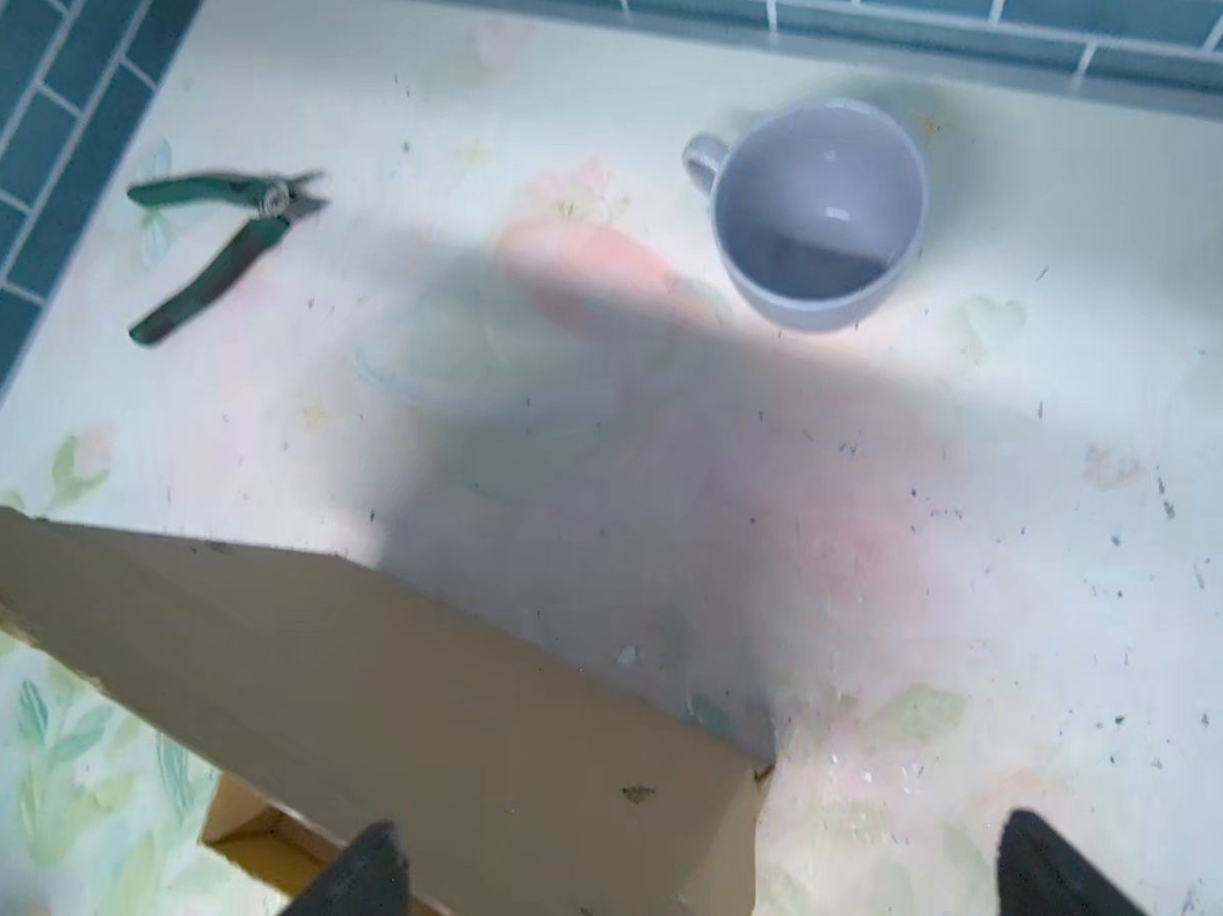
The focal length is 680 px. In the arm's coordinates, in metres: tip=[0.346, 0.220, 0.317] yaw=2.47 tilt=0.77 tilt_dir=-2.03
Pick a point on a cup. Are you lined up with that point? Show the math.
Cup: pixel (819, 191)
Where the gripper would land if lowered straight down: (792, 713)
Offset right in the picture: about 0.028 m
Offset up in the picture: about 0.296 m
Picture right, in the arm's axes = (cos(yaw), sin(yaw)) = (cos(2.47), sin(2.47)) = (-0.783, 0.622)
Picture up, in the arm's axes = (-sin(yaw), cos(yaw)) = (-0.622, -0.783)
Move = offset right * picture right + offset up * picture up = 0.028 * (-0.783, 0.622) + 0.296 * (-0.622, -0.783) = (-0.206, -0.214) m
Target = tip + move = (0.346, 0.220) + (-0.206, -0.214) = (0.140, 0.006) m
Distance to move = sqrt((-0.206)^2 + (-0.214)^2) = 0.297 m
Lined up (within 0.02 m)? 0.297 >= 0.02, so no
